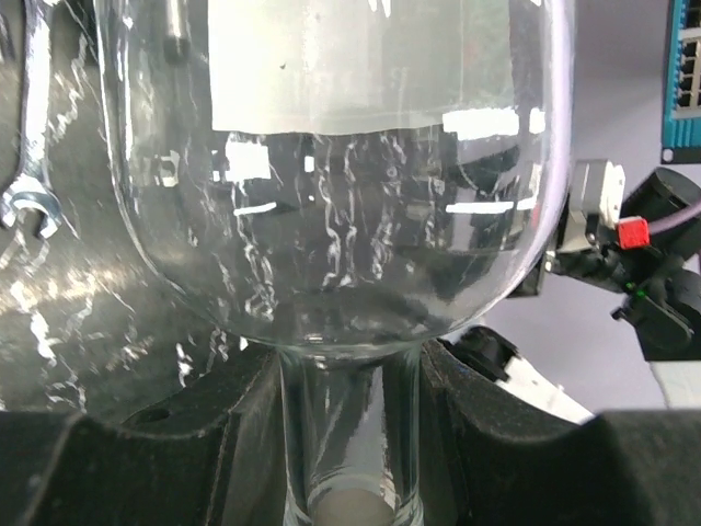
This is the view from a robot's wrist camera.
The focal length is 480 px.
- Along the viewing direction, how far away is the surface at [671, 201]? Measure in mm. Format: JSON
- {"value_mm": 378}
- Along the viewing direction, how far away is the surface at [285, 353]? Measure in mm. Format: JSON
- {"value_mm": 108}
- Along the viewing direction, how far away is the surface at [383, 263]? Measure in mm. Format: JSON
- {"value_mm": 89}
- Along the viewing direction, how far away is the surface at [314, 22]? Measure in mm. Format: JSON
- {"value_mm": 77}
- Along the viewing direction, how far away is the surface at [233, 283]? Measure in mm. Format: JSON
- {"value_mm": 91}
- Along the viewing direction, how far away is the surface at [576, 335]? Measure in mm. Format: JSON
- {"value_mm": 807}
